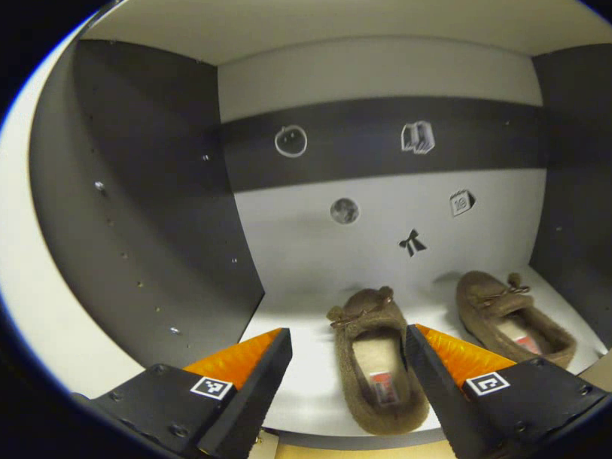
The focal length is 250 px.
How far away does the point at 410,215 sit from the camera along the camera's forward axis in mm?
313

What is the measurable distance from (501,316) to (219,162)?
16.24 inches

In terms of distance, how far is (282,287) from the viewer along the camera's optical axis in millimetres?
406

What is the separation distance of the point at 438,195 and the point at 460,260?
13.8cm

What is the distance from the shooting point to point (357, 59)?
23.2 cm

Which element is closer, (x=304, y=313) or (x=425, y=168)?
(x=425, y=168)

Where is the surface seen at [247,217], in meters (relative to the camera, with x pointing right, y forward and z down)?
(-0.089, 0.356, -0.020)

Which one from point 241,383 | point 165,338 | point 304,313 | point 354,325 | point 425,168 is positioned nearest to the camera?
point 241,383

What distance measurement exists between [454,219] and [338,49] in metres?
0.32

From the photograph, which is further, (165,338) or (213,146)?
(213,146)

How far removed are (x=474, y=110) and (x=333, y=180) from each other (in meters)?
0.23

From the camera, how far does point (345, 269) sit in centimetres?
36.9

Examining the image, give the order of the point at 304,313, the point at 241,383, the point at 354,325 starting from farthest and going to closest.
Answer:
the point at 304,313 → the point at 354,325 → the point at 241,383

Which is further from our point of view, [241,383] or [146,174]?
[146,174]

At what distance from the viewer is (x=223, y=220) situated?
12.45 inches

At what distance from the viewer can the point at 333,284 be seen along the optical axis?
0.39 meters

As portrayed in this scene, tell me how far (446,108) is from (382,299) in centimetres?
29.3

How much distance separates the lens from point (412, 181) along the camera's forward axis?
292 millimetres

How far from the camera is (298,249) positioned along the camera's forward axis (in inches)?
14.41

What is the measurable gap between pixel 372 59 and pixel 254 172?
9.41 inches

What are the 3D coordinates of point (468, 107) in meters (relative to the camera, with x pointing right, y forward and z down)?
(0.212, 0.229, -0.187)

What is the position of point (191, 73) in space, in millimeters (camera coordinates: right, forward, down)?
(-154, 212, -211)

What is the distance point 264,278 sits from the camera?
405 millimetres
